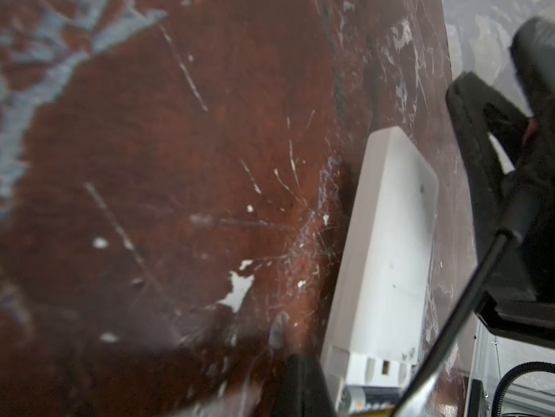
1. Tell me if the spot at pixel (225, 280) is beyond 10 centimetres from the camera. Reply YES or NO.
NO
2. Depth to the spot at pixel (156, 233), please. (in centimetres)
Depth: 6.8 centimetres.
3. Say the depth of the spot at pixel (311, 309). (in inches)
The camera is 4.2 inches from the spot at pixel (311, 309).
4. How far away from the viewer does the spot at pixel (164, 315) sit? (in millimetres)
The depth is 68 millimetres.
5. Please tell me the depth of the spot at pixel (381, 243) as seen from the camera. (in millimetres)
Approximately 110 millimetres.
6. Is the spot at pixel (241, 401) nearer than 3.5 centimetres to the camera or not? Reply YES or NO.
NO
